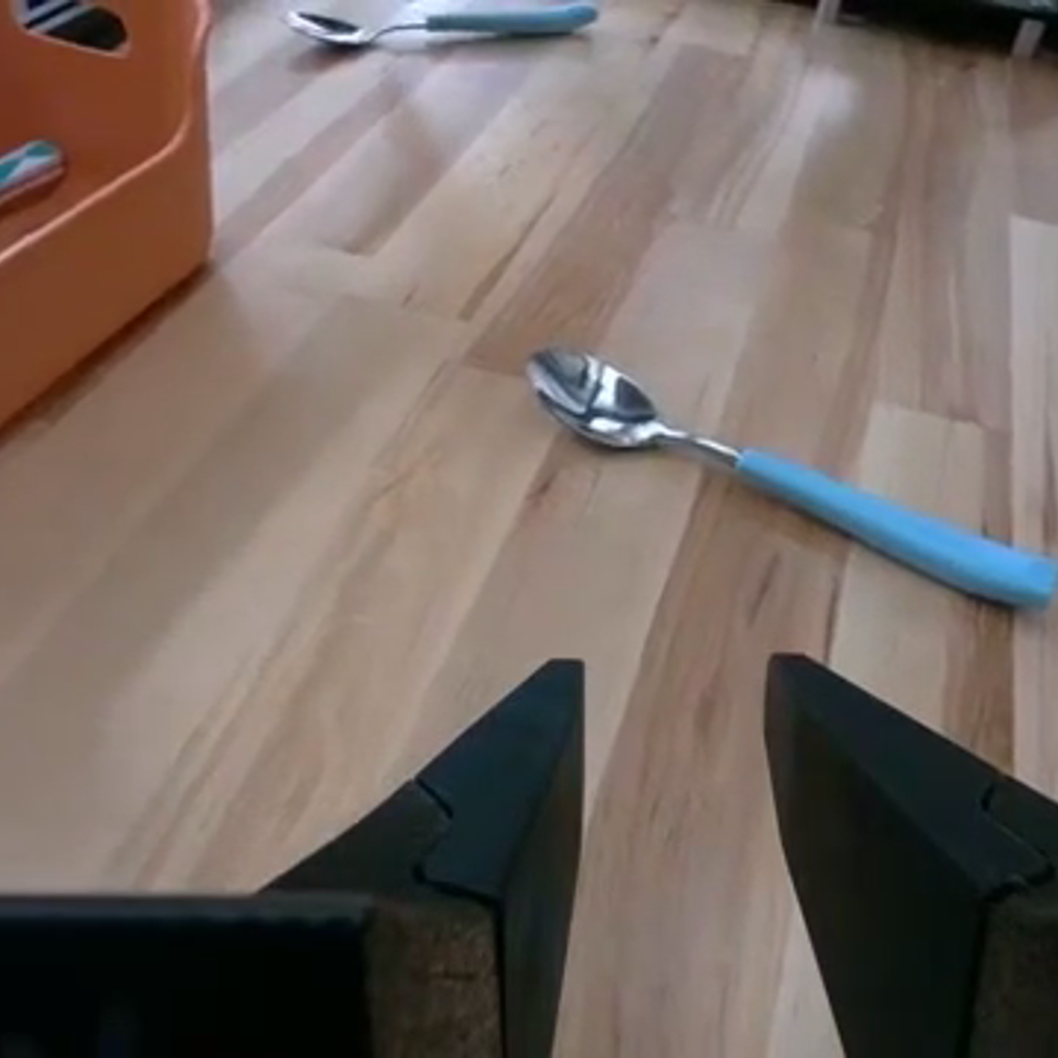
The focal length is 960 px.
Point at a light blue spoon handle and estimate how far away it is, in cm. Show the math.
Pixel: (994, 571)
Edges: (737, 473), (1054, 592)
Apparent span = √((1054 − 737)² + (592 − 473)²) = 339 px
Real span ≈ 8.6 cm
Depth = focal length × real span / apparent span = 960 × 8.6 / 339 = 24.4 cm
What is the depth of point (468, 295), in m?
0.324
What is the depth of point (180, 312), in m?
0.305
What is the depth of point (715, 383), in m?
0.300
